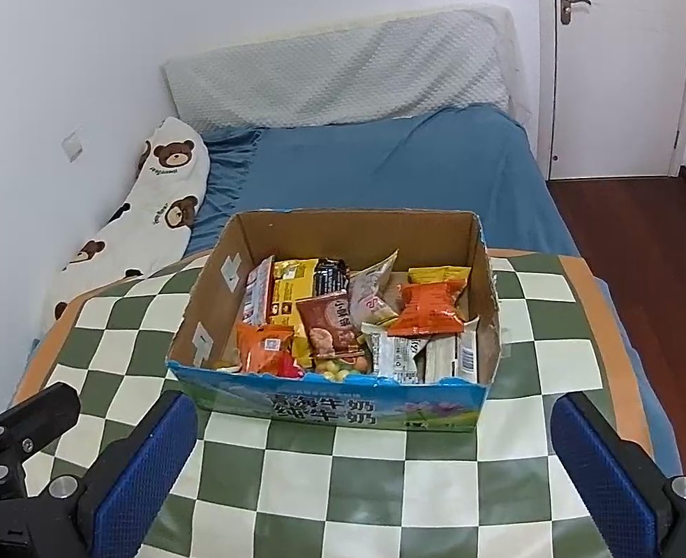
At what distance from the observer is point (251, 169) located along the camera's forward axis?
6.015 feet

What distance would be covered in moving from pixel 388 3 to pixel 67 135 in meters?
1.386

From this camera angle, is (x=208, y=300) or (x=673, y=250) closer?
(x=208, y=300)

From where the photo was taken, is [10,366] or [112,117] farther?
[112,117]

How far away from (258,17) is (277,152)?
64.1 cm

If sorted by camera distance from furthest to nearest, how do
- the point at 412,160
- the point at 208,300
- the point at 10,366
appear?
the point at 412,160 → the point at 10,366 → the point at 208,300

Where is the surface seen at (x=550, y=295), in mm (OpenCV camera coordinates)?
(308, 26, 592)

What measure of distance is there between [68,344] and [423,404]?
0.626m

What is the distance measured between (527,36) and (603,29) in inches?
13.58

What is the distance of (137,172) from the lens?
66.08 inches

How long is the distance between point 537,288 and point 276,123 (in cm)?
167.4

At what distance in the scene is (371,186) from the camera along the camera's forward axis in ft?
5.456

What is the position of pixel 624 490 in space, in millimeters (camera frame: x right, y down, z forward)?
(59, 45, 69)

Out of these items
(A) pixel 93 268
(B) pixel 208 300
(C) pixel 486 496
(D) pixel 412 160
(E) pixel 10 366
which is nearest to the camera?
(C) pixel 486 496

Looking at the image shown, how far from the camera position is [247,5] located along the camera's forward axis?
5.267 feet

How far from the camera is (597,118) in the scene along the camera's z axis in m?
1.635

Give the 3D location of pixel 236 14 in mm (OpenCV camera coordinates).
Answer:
(-497, -1181, 1637)

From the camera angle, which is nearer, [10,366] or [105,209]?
[10,366]

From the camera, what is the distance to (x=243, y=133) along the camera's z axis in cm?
192.9

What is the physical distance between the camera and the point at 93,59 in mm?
1327

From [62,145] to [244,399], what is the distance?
1337 millimetres

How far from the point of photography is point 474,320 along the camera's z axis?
20.39 inches

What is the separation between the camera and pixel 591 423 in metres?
0.090
